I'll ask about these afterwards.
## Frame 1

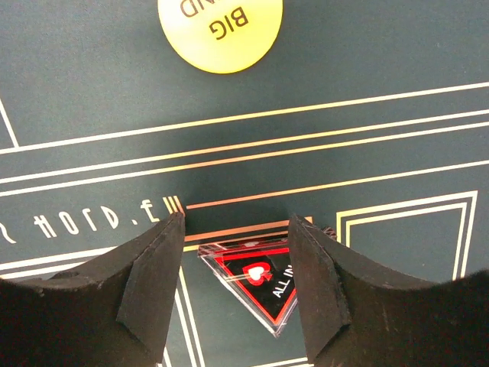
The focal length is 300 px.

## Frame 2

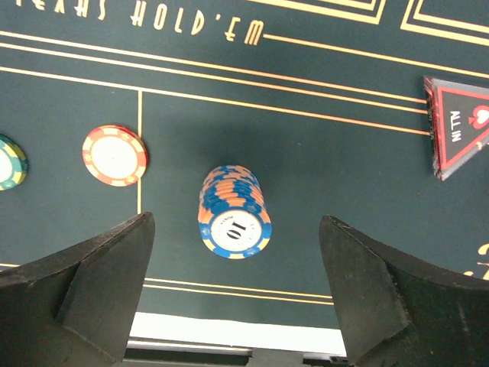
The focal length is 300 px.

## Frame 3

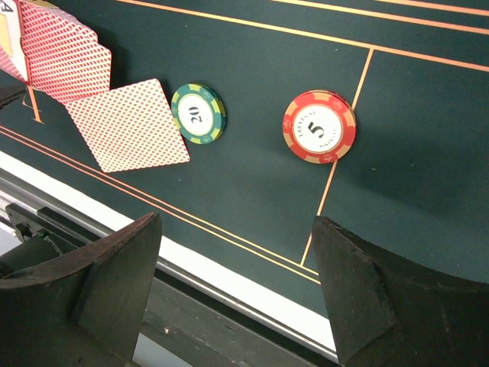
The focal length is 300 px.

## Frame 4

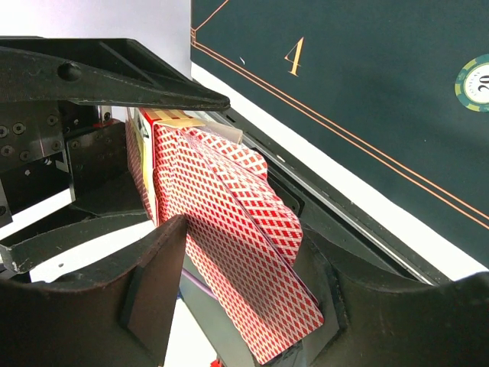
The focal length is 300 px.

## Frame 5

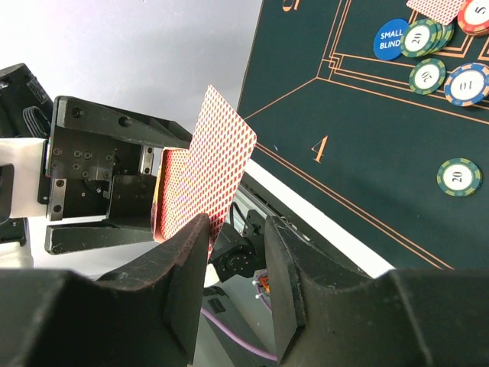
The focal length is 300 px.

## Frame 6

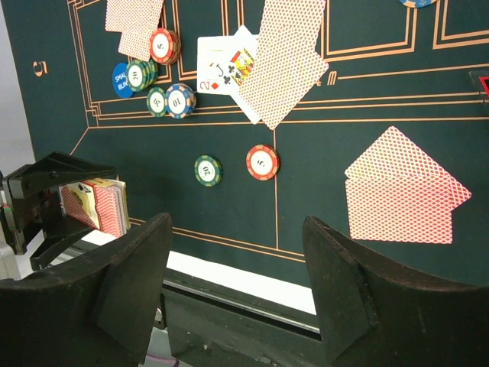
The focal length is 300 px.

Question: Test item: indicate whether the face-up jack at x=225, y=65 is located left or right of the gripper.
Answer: left

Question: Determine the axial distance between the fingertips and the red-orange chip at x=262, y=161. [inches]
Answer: 6 in

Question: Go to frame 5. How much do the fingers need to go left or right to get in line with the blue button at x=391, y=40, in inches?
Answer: 7 in to the right

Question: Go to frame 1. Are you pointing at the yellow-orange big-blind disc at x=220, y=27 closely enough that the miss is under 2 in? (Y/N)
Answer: N

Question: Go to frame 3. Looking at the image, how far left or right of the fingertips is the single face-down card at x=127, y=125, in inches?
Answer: 3 in to the left

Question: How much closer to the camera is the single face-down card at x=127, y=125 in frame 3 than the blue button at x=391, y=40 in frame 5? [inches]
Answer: 6 in

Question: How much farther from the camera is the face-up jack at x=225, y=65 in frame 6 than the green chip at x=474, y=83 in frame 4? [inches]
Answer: 5 in

